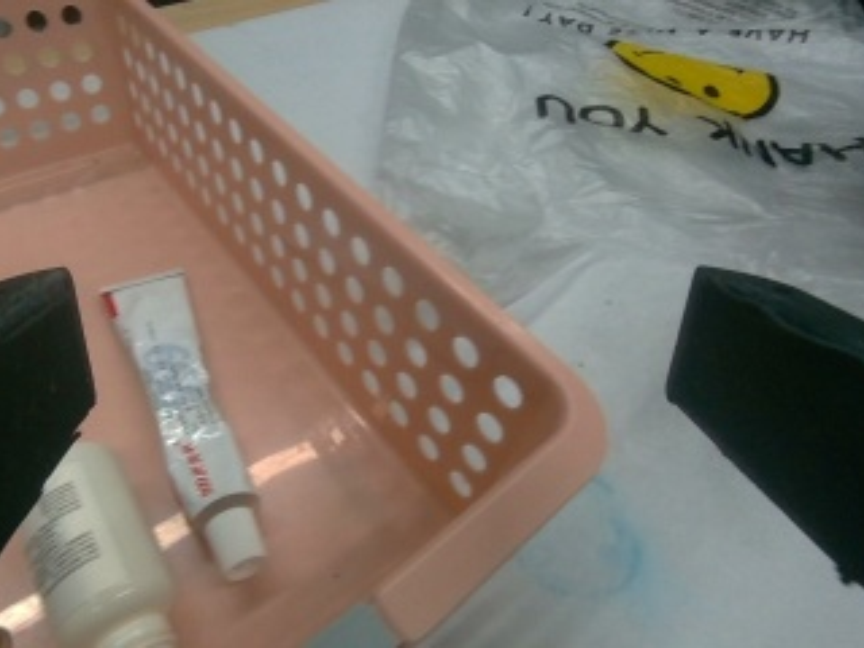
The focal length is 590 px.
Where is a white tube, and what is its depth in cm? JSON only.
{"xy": [184, 417], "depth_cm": 19.1}
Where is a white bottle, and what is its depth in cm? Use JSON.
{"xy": [95, 554], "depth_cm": 14.9}
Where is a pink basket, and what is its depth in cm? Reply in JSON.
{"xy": [414, 352], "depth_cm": 17.0}
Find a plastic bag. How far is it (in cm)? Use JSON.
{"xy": [711, 149], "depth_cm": 34.4}
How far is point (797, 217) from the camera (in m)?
0.31
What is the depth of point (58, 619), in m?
0.14
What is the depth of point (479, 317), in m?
0.14
